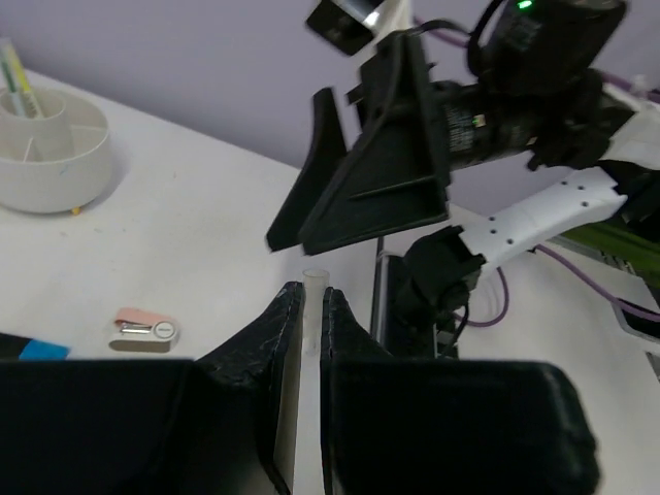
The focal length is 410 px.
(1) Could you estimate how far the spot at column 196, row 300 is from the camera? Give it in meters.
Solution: 0.486 m
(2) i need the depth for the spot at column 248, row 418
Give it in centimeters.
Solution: 4.9 cm
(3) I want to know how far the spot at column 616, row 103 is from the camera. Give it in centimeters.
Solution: 29.7 cm
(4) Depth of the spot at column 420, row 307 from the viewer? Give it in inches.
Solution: 20.3 in
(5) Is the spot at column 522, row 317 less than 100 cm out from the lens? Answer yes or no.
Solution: yes
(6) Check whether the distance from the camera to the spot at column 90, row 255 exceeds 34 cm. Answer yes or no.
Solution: yes
